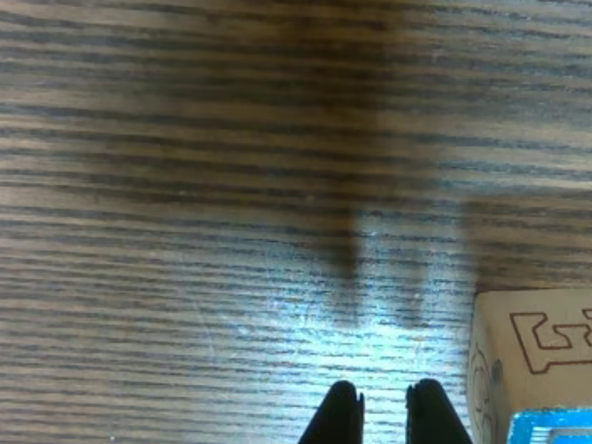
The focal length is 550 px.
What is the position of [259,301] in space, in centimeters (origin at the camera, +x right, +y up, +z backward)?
(-0.6, -1.5, -10.7)

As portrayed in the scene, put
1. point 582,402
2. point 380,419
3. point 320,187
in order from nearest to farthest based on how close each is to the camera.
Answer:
point 582,402 → point 320,187 → point 380,419

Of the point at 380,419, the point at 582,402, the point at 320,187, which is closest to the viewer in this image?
the point at 582,402

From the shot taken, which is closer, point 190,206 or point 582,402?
point 582,402

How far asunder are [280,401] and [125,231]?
4.8 centimetres

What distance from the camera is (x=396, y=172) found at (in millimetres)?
92

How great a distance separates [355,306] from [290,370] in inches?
0.84

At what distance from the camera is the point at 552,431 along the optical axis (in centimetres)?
7.5

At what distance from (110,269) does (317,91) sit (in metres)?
0.052

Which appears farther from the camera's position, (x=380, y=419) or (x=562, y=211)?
(x=380, y=419)

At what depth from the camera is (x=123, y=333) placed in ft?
0.377

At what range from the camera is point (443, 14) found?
0.261 ft

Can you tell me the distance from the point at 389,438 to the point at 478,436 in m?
0.029

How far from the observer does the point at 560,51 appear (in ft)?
0.260

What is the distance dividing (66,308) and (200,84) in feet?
0.177

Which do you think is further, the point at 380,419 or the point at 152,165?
the point at 380,419

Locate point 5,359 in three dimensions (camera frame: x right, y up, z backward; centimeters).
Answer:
(-5.9, -2.8, -12.2)

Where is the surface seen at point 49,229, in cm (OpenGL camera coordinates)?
(-4.4, -0.1, -10.6)

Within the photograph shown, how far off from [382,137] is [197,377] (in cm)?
6.5

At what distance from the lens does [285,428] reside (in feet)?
0.401

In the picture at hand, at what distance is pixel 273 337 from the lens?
0.364 ft

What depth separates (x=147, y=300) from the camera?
111mm

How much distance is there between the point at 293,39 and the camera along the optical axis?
0.084 m
